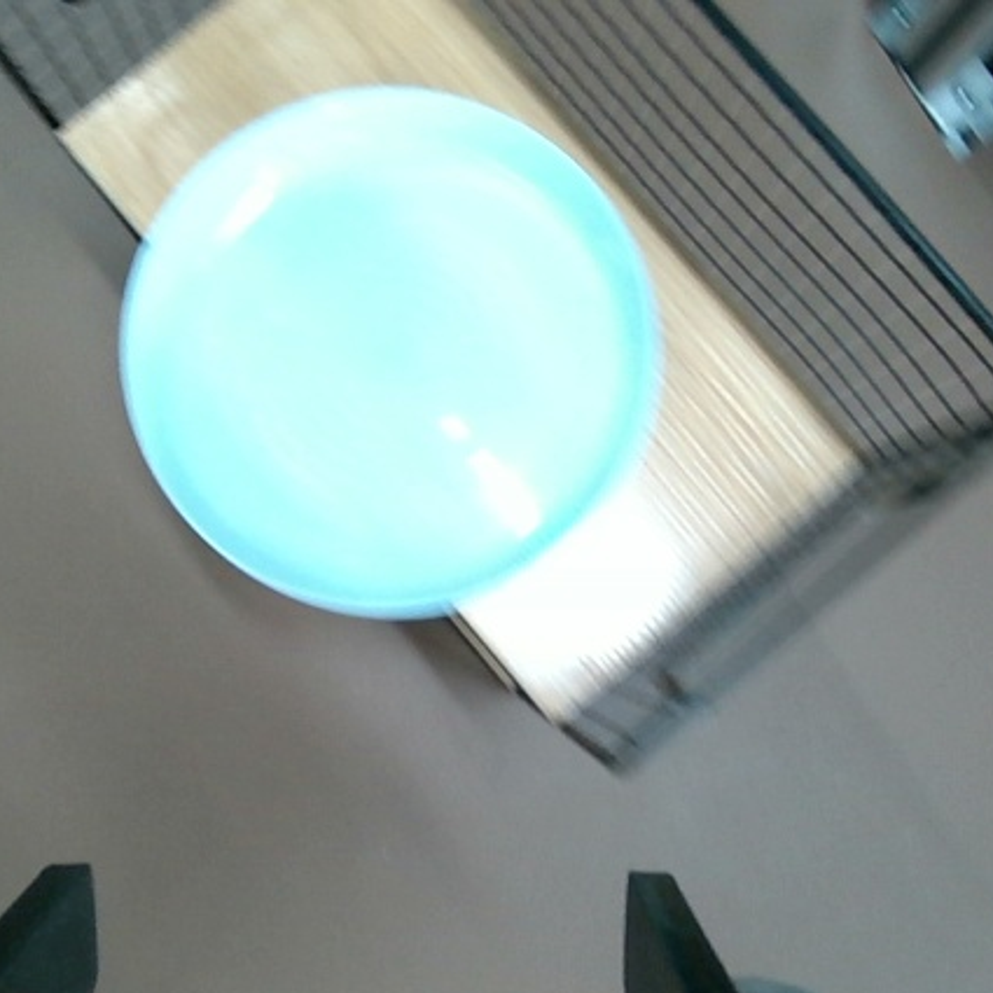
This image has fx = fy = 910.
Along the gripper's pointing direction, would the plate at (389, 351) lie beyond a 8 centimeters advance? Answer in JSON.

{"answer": true}

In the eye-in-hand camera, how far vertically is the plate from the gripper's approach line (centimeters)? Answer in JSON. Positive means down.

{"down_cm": -11.7}

